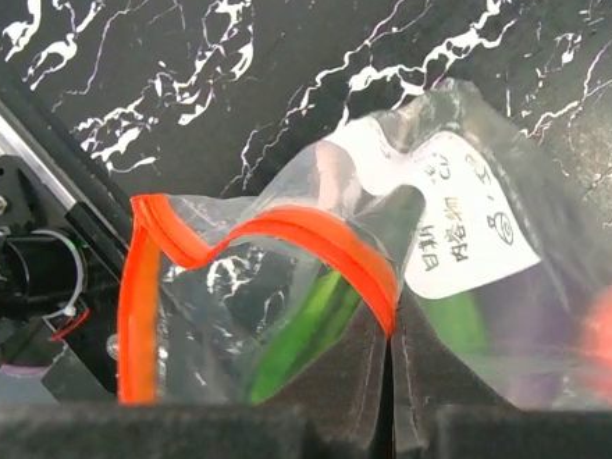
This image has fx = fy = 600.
The distance from the camera to the surface at <266, 160> exceeds that to the surface at <538, 142> by 7.0 cm.
